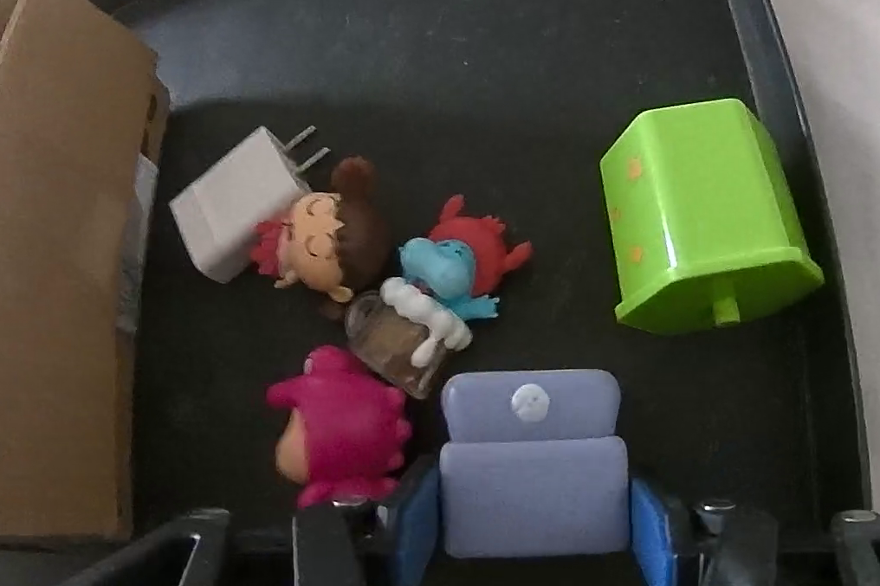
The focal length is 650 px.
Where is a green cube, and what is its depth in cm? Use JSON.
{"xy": [702, 218], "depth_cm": 15.0}
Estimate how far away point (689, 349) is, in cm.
18.7
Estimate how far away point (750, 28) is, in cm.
19.9
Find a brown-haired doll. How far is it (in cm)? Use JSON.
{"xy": [333, 242], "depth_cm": 18.8}
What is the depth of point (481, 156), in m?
0.215
